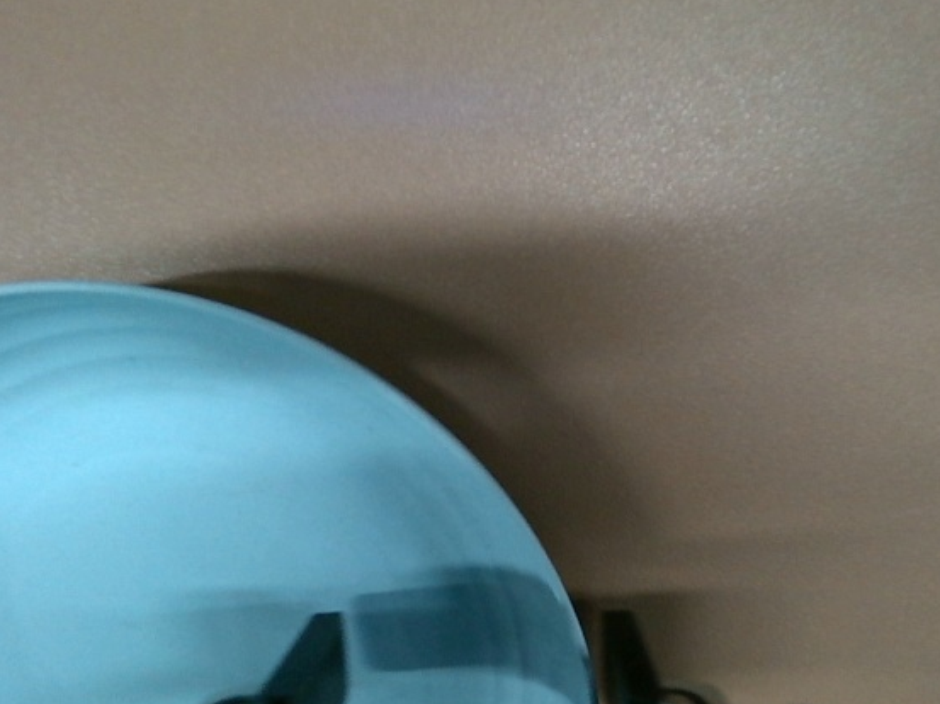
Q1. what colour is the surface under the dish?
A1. It's a brownish tan.

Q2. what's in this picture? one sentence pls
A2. A close wrist-camera view of part of a round, shallow dish on a plain surface, with the dark tips of a gripper at the bottom edge.

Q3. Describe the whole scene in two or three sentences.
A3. A smooth round plate or shallow bowl fills the lower left and runs out of frame, resting on a plain, slightly speckled surface. Two dark gripper fingers show at the bottom, one in front of the dish and one just outside its rim. Soft shadows fall on the surface beyond the rim, and the rest of the surface is empty.

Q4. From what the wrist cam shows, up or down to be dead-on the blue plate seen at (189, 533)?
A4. up

